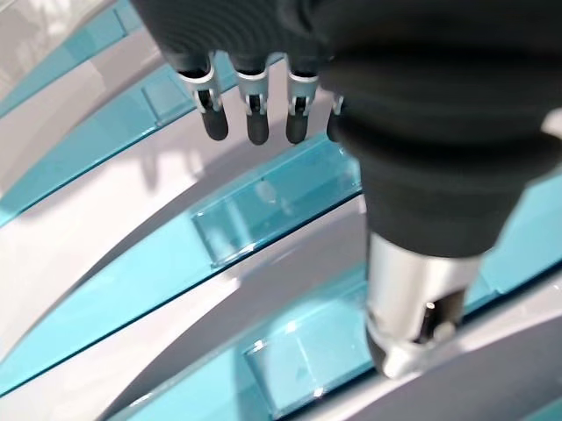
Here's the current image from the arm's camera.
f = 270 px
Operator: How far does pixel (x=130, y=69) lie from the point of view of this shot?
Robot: It's roughly 10.9 inches from the lens.
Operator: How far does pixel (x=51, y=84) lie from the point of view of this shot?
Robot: It's roughly 11.9 inches from the lens.
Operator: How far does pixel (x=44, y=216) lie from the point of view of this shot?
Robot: It's roughly 9.8 inches from the lens.
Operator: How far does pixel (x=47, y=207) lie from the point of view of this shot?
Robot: It's roughly 9.9 inches from the lens.
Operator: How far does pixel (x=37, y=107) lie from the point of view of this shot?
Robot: It's roughly 11.7 inches from the lens.
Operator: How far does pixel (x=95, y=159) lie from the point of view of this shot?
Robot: It's roughly 9.9 inches from the lens.
